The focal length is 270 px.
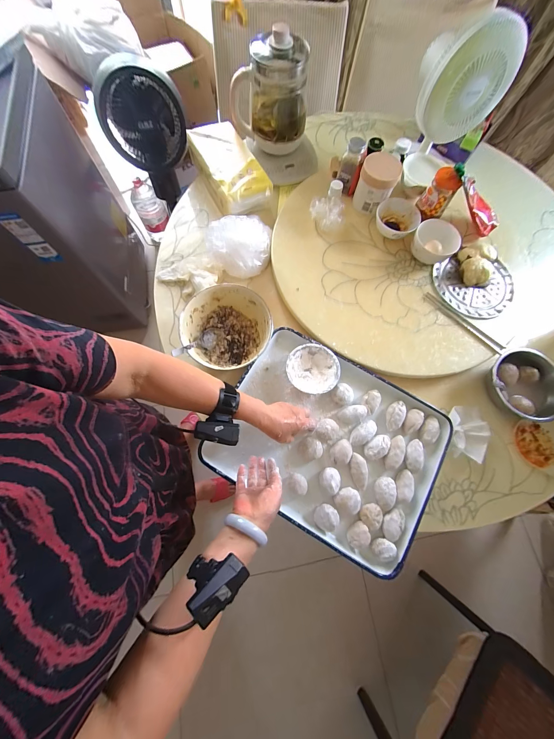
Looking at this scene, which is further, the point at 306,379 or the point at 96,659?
the point at 306,379

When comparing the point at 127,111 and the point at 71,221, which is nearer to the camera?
the point at 127,111

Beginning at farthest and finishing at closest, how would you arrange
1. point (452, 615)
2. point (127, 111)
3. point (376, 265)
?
point (452, 615) → point (127, 111) → point (376, 265)

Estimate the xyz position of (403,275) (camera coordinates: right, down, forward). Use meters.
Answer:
(0.332, -0.245, 0.694)

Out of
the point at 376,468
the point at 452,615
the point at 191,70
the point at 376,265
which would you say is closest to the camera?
the point at 376,468

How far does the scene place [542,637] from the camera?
3.921ft

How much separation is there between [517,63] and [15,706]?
4.169 ft

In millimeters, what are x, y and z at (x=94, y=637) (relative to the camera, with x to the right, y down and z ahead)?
(-145, 213, 211)

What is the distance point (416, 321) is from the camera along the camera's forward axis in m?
0.655

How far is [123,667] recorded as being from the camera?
0.969 ft

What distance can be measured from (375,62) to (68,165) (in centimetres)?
136.8

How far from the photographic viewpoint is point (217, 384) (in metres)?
0.432

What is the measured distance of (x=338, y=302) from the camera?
668 mm

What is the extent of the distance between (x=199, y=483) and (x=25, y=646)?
3.595ft

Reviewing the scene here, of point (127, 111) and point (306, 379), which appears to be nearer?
point (306, 379)

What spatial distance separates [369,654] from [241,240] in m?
1.595

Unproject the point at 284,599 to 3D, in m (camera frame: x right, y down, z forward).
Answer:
(0.032, 0.999, 1.151)

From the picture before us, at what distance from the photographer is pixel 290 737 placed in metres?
1.058

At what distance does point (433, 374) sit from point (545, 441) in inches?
12.07

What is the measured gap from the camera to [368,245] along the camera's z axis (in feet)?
2.353

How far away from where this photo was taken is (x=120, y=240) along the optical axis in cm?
147.6

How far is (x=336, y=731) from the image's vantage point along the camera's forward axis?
1057 millimetres

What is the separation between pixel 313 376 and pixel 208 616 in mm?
453
